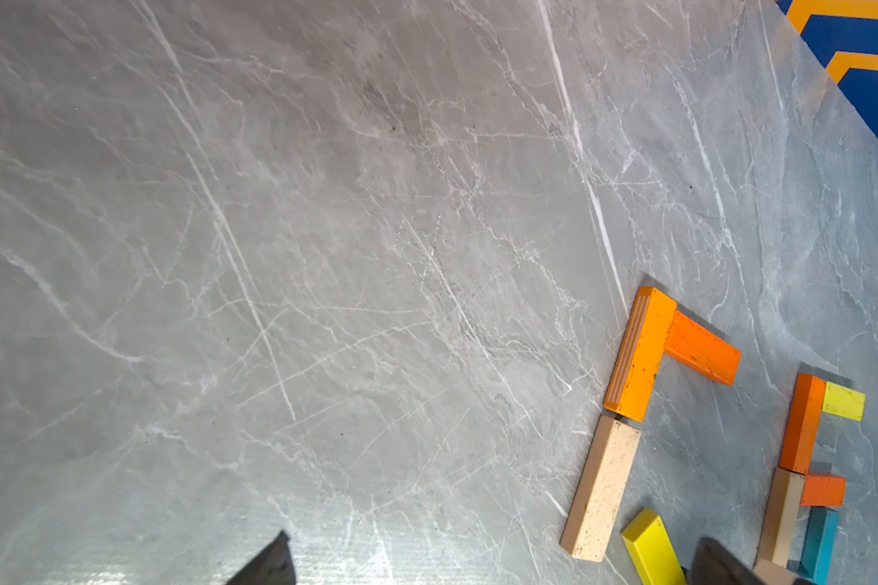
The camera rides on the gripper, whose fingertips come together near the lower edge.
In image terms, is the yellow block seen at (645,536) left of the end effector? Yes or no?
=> no
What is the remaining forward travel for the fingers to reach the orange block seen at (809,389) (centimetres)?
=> About 27.9 cm, forward only.
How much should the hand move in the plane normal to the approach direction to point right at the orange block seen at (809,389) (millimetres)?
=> The in-plane displacement from the gripper axis to the orange block seen at (809,389) amounts to 306 mm right and 151 mm down.
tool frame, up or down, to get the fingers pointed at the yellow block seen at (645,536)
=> In the gripper frame, the vertical direction toward the yellow block seen at (645,536) is down.
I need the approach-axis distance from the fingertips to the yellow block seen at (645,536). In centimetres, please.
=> 15.0 cm.
